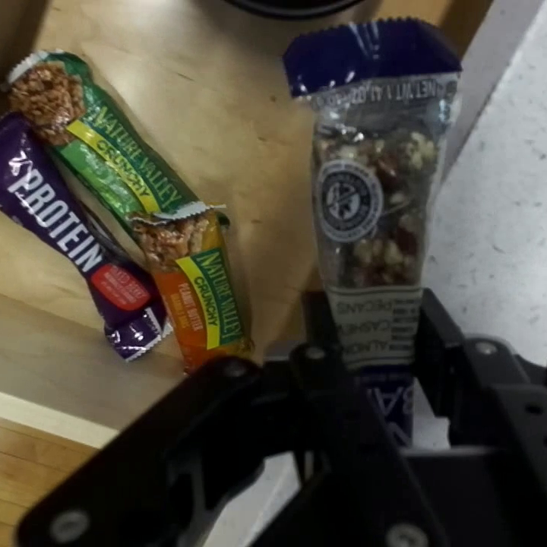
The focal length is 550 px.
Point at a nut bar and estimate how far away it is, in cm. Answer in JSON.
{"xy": [180, 236], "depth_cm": 28.2}
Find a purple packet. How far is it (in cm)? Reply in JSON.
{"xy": [4, 168], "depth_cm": 27.4}
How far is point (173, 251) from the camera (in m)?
0.28
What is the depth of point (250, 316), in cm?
35.1
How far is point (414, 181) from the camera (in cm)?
13.4
